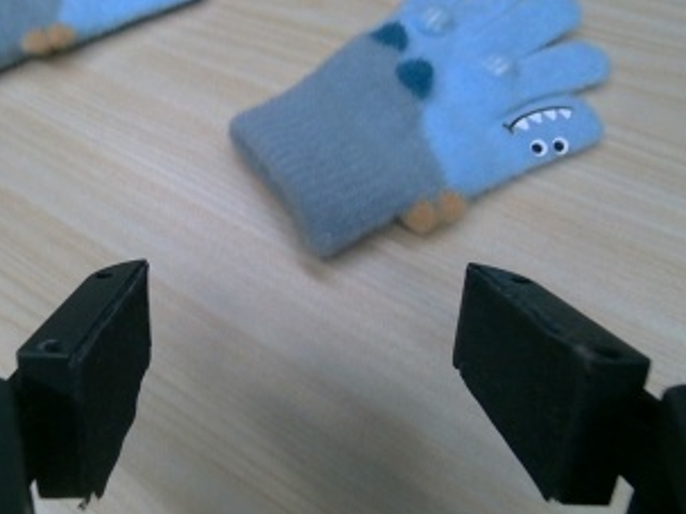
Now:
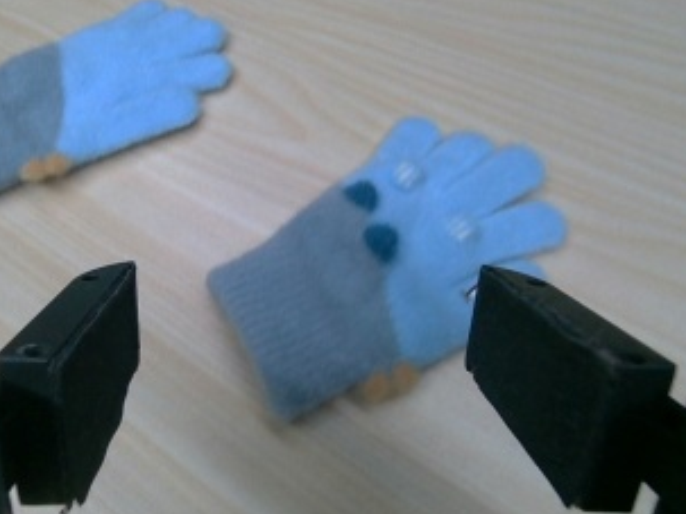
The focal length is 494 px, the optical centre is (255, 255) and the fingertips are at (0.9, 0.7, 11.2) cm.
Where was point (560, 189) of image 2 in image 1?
[598, 34]
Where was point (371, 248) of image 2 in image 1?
[405, 84]
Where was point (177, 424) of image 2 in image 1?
[206, 273]
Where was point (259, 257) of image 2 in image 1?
[285, 100]
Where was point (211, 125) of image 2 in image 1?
out of view
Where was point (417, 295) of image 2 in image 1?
[458, 128]
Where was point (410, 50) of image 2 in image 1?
out of view
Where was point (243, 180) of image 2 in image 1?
[259, 45]
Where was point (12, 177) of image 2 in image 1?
[12, 49]
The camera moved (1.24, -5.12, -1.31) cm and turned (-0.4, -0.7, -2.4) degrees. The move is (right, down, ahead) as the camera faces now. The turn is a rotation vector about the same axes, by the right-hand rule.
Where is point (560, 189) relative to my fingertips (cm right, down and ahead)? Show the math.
In image 1: (598, 34)
Lens distortion: small
With the camera's turn undone = (598, 34) rotated by (0.4, 0.7, 2.4) degrees = (617, 43)
Shift in y = 43 - 189 = -146 px
Pixels from centre = 43 - 255 = -212 px
Depth = (focal length * move down - pixels from centre * move ahead) / shift = (494 * (-5.12) - (-212) * (-1.31)) / (-146) = (-2529.28 - 277.72) / (-146) = -2807 / (-146) = 19.2 cm
Right of the camera = (x - centre x) * depth / focal length = (560 - 255) * 19.2 / 494 = 11.9 cm
Down from the camera = (y - centre y) * depth / focal length = (189 - 255) * 19.2 / 494 = -2.6 cm
Offset = (right, down, depth) - fingertips = (11.9, -2.6, 19.2) - (0.9, 0.7, 11.2) = (11.0, -3.3, 8.0) cm
If I closed now, would that point be between the fingertips? no
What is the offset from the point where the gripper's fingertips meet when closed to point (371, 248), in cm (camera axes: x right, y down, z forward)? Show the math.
In image 1: (405, 84)
Lens distortion: small
With the camera's turn undone = (405, 84) rotated by (0.4, 0.7, 2.4) degrees = (419, 86)
Shift in y = 86 - 248 = -162 px
Pixels from centre = 86 - 255 = -169 px
Depth = (focal length * move down - pixels from centre * move ahead) / shift = (494 * (-5.12) - (-169) * (-1.31)) / (-162) = (-2529.28 - 221.39) / (-162) = -2750.67 / (-162) = 17.0 cm
Right of the camera = (x - centre x) * depth / focal length = (371 - 255) * 17.0 / 494 = 4.0 cm
Down from the camera = (y - centre y) * depth / focal length = (248 - 255) * 17.0 / 494 = -0.2 cm
Offset = (right, down, depth) - fingertips = (4.0, -0.2, 17.0) - (0.9, 0.7, 11.2) = (3.1, -0.9, 5.8) cm
If I closed now, would that point be between the fingertips? no
